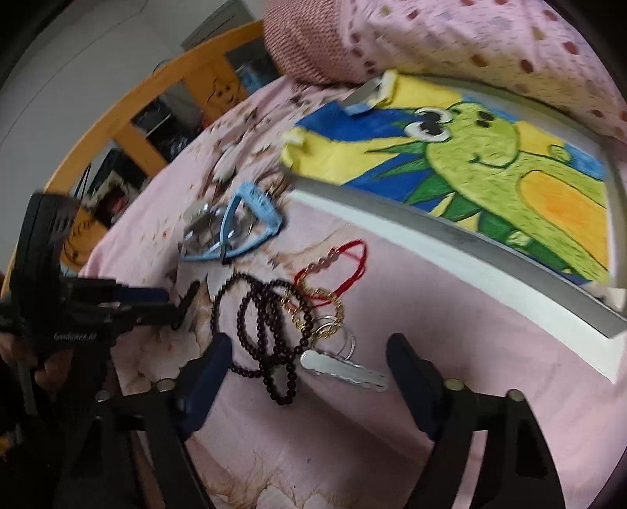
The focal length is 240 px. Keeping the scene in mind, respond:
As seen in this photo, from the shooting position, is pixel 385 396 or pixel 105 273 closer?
pixel 385 396

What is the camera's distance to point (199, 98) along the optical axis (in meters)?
0.373

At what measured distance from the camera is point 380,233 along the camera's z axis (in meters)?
0.178

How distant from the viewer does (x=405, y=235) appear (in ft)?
0.554

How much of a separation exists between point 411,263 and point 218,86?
539 mm

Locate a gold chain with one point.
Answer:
(313, 309)

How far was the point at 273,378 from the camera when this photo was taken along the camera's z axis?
150 mm

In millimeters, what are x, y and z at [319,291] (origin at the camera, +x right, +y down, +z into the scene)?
(7, 13, 173)

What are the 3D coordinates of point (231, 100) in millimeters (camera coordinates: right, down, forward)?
(-178, -394, 427)

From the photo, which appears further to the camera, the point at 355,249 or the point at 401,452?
the point at 355,249

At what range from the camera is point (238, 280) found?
207 mm

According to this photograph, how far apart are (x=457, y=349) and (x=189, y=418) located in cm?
14.0

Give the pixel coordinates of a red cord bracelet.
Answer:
[337, 266]

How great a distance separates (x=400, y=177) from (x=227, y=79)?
18.87 inches

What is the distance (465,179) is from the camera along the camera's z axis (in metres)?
0.166

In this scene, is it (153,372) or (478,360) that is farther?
(153,372)

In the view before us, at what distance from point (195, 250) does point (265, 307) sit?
114 millimetres

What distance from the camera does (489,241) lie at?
0.111 metres

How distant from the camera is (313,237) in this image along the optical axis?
7.87 inches
